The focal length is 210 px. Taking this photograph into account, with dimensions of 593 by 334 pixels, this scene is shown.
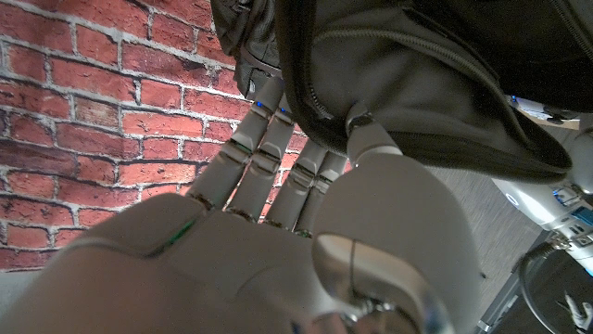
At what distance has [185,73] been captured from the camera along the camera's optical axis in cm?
53.7

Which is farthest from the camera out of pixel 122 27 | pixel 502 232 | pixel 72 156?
pixel 502 232

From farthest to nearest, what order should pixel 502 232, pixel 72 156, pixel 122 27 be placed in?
pixel 502 232 → pixel 72 156 → pixel 122 27

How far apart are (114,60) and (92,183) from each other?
300 mm

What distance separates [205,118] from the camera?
1.999 feet

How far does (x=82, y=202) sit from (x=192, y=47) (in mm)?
481

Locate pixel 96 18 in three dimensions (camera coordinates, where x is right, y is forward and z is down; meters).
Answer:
(-0.433, 0.438, -0.306)

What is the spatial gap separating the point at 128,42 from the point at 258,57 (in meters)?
0.416

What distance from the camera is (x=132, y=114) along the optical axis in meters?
0.509

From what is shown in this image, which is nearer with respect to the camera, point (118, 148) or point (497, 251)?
point (118, 148)

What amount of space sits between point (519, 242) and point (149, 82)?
94.39 inches

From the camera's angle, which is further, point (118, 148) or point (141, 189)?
point (141, 189)

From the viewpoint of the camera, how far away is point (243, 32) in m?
0.245

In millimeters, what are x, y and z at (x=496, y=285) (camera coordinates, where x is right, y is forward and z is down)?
(1520, 1600, 798)

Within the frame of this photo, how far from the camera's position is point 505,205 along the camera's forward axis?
5.385 ft

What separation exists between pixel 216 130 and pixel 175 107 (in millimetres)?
121

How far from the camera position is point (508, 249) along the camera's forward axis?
1595 mm

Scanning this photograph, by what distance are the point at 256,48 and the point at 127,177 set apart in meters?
0.552

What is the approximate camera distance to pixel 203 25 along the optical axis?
53.2 cm

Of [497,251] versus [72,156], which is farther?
[497,251]

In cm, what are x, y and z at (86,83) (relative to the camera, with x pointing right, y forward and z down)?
(-49.6, 47.8, -19.3)

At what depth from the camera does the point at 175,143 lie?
0.596 meters

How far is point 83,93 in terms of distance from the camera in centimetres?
48.3
